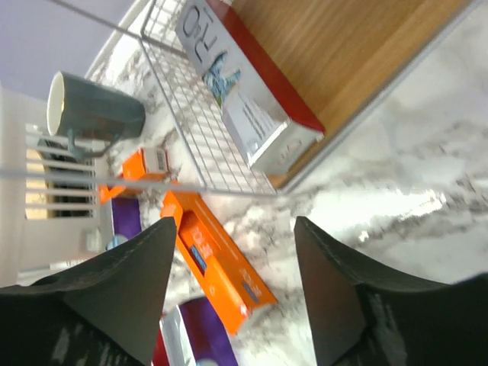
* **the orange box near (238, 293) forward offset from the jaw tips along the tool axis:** 0.8 cm.
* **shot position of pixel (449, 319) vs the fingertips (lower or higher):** Lower.
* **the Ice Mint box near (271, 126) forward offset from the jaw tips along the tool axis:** 7.5 cm.
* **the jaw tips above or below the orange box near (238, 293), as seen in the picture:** Above.
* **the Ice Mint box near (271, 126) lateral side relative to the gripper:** Right.
